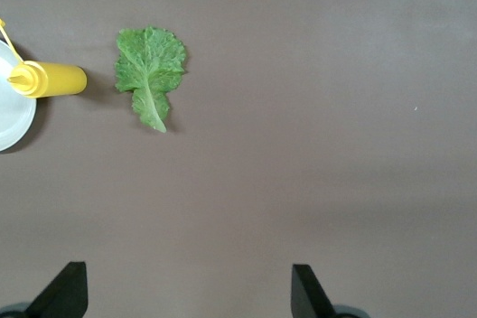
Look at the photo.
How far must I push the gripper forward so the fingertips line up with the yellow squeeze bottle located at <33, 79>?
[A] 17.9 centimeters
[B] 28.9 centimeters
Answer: B
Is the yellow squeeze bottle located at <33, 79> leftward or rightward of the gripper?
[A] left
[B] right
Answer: A
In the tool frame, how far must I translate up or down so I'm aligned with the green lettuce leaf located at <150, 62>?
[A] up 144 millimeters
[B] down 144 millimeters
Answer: A
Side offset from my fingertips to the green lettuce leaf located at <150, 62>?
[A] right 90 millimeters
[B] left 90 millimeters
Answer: B
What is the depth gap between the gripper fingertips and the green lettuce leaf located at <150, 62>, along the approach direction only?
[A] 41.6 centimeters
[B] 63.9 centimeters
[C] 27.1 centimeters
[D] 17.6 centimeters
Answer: A
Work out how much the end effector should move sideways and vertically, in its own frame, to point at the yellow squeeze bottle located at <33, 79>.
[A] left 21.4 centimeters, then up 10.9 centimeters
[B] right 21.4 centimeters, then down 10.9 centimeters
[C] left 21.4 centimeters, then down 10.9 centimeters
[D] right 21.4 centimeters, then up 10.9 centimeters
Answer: A
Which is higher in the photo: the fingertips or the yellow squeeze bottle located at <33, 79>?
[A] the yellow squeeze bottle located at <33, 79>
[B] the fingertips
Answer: A
